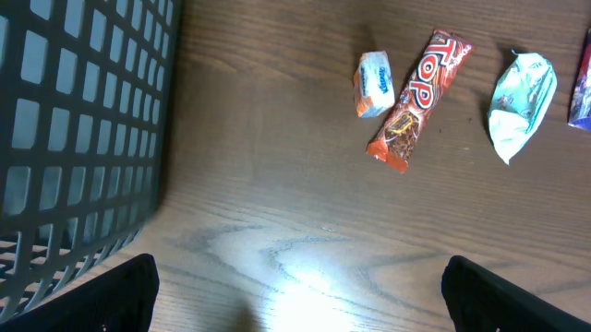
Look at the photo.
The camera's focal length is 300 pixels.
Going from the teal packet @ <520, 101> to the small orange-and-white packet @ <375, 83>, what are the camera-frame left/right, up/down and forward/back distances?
Left 167mm, then up 9mm, then back 35mm
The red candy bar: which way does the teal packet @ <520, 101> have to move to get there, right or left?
Left
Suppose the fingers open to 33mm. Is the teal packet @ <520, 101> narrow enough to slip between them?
No
